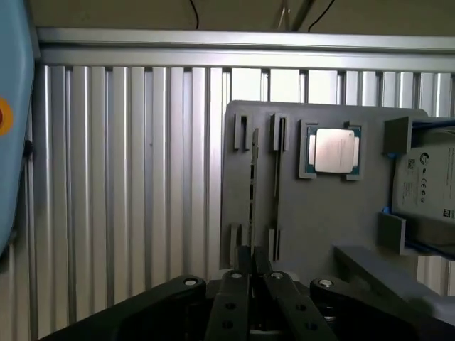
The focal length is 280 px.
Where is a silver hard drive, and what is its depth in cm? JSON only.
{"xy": [426, 185], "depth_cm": 23.5}
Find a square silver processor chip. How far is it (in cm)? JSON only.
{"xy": [334, 150], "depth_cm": 27.0}
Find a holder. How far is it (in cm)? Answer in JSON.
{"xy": [320, 221], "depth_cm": 28.5}
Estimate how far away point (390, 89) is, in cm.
29.1
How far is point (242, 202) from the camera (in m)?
0.284
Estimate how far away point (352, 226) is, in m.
0.286
